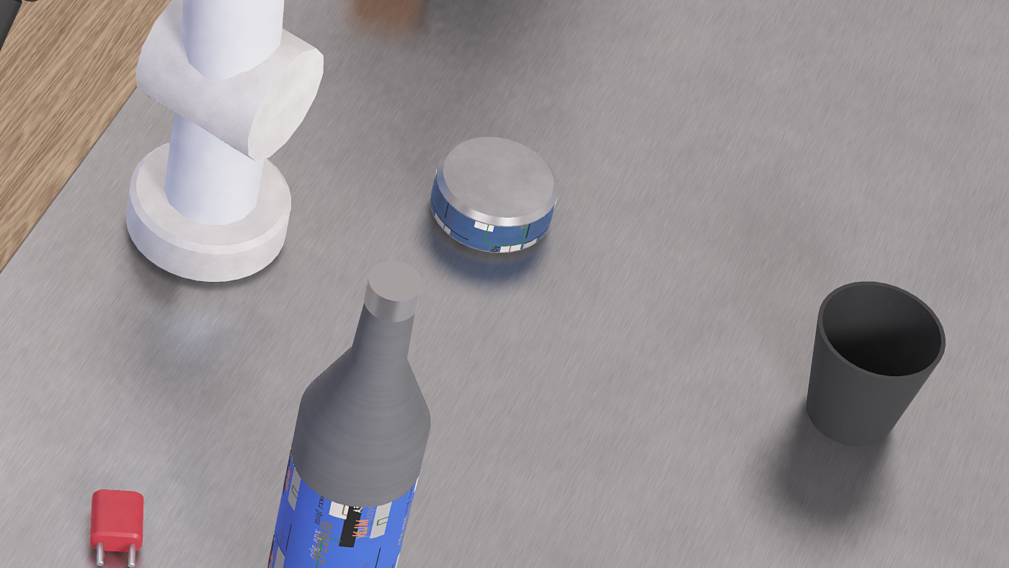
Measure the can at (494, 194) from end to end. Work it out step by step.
Real size ≈ 8.5 cm
Endpoints: (433, 179), (554, 209)
Apparent size = √((554 - 433)² + (209 - 179)²) = 125 px
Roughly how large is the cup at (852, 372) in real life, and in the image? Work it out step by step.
Real size ≈ 10.8 cm
Endpoints: (815, 426), (908, 292)
Apparent size = √((908 - 815)² + (426 - 292)²) = 163 px
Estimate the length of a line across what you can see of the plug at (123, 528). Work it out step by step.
Real size ≈ 3.1 cm
Endpoints: (91, 527), (142, 529)
Apparent size = √((142 - 91)² + (529 - 527)²) = 51 px
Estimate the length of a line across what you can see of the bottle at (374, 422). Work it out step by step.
Real size ≈ 7.5 cm
Endpoints: (299, 407), (428, 433)
Apparent size = √((428 - 299)² + (433 - 407)²) = 132 px
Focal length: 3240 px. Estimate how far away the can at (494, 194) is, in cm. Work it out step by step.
Depth = focal length × real size / apparent size = 3240 × 8.5 / 125 = 220.3 cm
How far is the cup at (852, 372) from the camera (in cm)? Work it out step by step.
Depth = focal length × real size / apparent size = 3240 × 10.8 / 163 = 214.7 cm
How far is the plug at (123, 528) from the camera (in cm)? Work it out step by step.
Depth = focal length × real size / apparent size = 3240 × 3.1 / 51 = 196.9 cm
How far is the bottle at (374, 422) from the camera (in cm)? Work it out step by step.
Depth = focal length × real size / apparent size = 3240 × 7.5 / 132 = 184.1 cm
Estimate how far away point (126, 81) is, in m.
3.43
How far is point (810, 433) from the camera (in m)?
2.16
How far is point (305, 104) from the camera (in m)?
2.10
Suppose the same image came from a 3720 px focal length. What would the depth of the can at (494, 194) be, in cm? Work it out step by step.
Depth = focal length × real size / apparent size = 3720 × 8.5 / 125 = 253.0 cm
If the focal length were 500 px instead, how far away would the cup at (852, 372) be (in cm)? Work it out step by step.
Depth = focal length × real size / apparent size = 500 × 10.8 / 163 = 33.1 cm
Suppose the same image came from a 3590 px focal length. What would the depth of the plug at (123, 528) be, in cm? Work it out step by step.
Depth = focal length × real size / apparent size = 3590 × 3.1 / 51 = 218.2 cm
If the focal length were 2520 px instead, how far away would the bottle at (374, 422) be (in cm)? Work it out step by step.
Depth = focal length × real size / apparent size = 2520 × 7.5 / 132 = 143.2 cm
